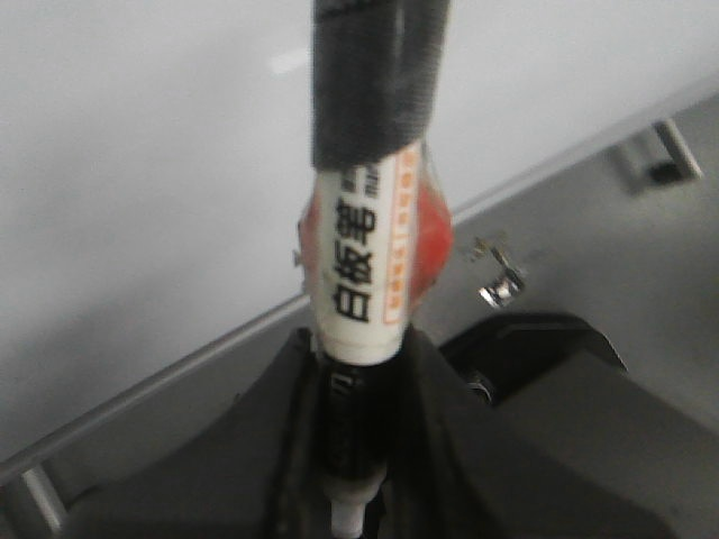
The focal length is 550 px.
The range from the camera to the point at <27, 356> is 11.0 inches.
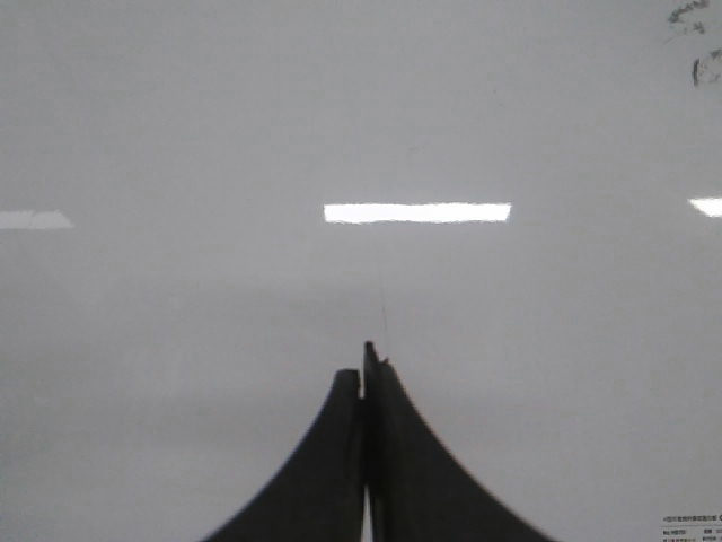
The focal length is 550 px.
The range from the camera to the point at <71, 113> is 12.5 inches.
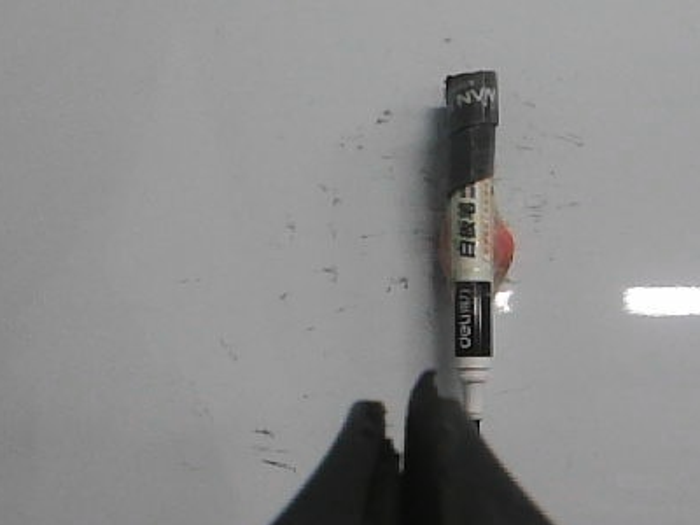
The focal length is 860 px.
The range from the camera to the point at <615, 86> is 13.6 inches.
